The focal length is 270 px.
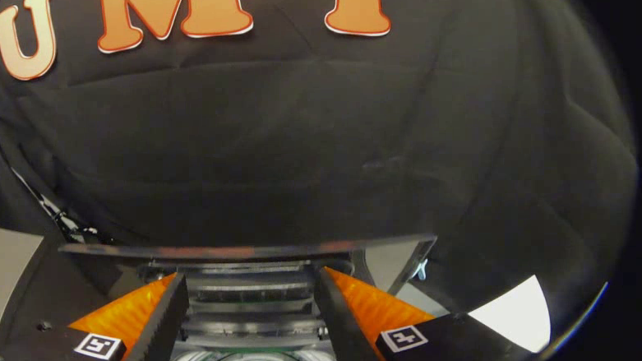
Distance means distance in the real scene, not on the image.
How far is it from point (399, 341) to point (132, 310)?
11.2 cm

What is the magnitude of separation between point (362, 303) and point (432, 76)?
0.681m

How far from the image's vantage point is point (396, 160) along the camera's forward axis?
2.595 ft

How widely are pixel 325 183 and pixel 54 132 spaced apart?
92.9 cm

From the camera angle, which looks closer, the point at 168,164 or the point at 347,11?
the point at 347,11

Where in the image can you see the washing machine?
(250,358)

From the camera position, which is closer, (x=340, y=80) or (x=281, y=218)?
(x=340, y=80)

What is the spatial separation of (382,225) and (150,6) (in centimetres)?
106.9

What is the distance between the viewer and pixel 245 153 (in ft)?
2.341

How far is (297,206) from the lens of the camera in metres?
0.882

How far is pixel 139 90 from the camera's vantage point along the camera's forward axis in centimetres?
52.9

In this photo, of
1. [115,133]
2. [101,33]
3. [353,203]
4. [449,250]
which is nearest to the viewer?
[101,33]

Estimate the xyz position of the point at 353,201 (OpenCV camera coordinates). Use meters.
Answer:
(0.112, 0.081, 0.896)

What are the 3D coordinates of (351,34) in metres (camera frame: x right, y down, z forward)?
(0.091, -0.369, 0.528)

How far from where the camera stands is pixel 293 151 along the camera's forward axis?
0.729m

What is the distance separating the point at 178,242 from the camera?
0.995 metres

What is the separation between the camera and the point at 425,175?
843mm

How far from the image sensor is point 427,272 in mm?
1190
